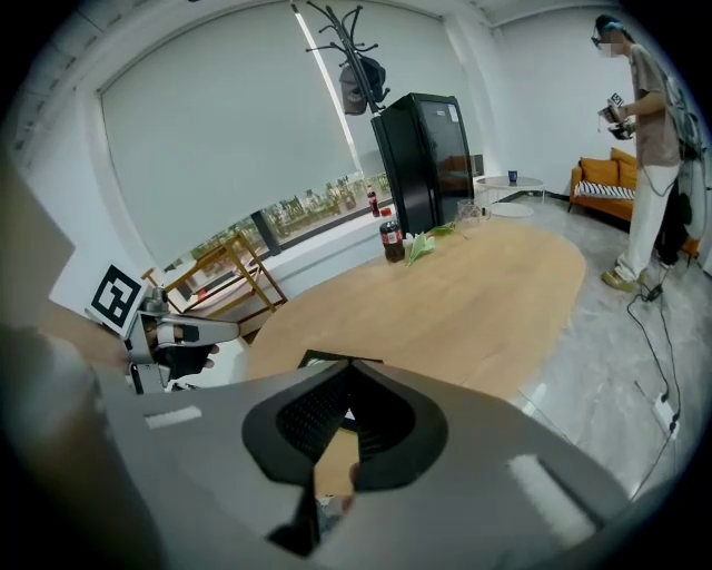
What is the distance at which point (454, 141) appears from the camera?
670 mm

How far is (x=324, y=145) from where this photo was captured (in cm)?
96.1

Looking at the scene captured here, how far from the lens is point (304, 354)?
32.2 cm

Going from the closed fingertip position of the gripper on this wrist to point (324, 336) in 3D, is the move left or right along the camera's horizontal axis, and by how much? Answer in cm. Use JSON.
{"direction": "left", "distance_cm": 5.3}

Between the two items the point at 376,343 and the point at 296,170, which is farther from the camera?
the point at 296,170

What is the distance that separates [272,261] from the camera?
1135 mm

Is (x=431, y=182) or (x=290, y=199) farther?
(x=290, y=199)

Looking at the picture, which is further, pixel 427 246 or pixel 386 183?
pixel 386 183

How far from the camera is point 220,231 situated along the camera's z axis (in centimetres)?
96.5

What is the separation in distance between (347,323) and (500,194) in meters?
2.252

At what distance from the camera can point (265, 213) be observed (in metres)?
1.101

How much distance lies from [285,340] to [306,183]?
3.440 ft

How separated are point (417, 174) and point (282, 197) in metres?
0.851

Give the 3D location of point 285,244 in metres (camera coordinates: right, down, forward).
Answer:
(-0.521, -0.265, 1.243)

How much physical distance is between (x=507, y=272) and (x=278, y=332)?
1.885 feet

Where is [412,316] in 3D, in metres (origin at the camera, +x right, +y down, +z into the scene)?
(0.117, 0.075, 0.315)

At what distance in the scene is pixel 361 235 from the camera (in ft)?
3.686

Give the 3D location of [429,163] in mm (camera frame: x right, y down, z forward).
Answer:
(381, -569, 694)

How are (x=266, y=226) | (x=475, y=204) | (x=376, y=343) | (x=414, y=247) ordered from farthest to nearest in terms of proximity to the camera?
1. (x=266, y=226)
2. (x=475, y=204)
3. (x=414, y=247)
4. (x=376, y=343)

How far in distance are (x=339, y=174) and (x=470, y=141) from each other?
153.9 cm

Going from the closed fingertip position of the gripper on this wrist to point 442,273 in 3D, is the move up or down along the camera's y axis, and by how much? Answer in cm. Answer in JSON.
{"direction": "up", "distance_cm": 6.6}

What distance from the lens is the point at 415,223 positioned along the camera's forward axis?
0.897m

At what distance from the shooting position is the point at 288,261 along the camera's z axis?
1.027m

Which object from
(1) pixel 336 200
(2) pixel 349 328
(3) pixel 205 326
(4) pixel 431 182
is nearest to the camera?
(3) pixel 205 326

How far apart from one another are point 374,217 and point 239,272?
1.077 meters

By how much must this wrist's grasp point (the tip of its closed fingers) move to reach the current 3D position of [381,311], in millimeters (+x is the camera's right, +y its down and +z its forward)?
(68, 17, 248)

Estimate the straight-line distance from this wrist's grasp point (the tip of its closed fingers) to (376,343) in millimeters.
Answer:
204
